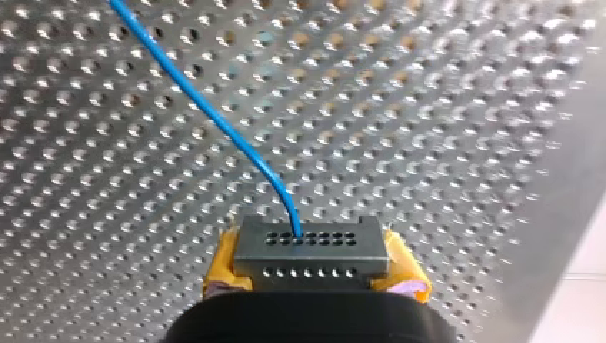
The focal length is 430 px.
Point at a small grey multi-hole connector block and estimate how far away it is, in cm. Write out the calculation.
Location: (329, 260)
Opposite edges: (235, 252), (386, 252)
Apparent size = 386 − 235 = 151 px
Real size ≈ 4.1 cm
Depth = focal length × real size ÷ apparent size = 430 × 4.1 ÷ 151 = 11.7 cm
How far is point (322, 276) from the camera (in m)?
0.115
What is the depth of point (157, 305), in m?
0.373
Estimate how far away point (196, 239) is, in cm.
33.1
